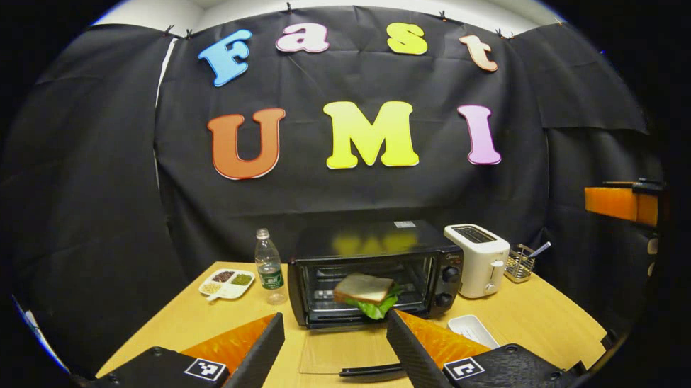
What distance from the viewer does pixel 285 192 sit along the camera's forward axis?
78.6 centimetres

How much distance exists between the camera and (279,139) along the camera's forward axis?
2.573ft

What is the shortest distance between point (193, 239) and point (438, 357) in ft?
3.243

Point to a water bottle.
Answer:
(268,267)

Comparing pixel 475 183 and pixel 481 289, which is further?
pixel 475 183

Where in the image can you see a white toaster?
(477,268)

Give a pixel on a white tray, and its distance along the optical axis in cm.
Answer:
(470, 328), 32.9 cm

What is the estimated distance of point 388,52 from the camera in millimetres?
774

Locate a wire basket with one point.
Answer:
[520, 263]

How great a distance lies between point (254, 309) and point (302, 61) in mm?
978

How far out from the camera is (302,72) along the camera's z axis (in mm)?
764

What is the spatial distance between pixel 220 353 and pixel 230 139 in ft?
2.797

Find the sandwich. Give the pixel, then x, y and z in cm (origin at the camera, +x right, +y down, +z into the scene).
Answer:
(366,292), at (4.2, 21.8, 40.3)

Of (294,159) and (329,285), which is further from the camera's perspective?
(294,159)

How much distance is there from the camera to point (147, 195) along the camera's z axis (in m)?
0.628

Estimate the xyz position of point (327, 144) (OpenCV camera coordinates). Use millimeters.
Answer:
(-62, -206, 798)

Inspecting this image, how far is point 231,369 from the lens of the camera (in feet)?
0.188

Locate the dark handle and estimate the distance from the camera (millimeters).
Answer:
[373, 369], 252 millimeters

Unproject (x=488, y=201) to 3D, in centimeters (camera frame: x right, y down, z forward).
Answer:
(60.0, 1.7, 81.4)

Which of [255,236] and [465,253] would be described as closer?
[465,253]

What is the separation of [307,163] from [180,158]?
1.722ft

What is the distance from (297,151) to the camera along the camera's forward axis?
2.593 ft

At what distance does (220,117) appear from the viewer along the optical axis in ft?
2.446
